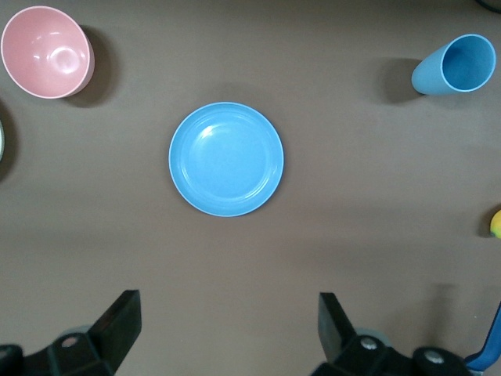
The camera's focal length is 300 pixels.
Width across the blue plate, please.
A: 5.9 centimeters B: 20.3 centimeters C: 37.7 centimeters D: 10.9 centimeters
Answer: B
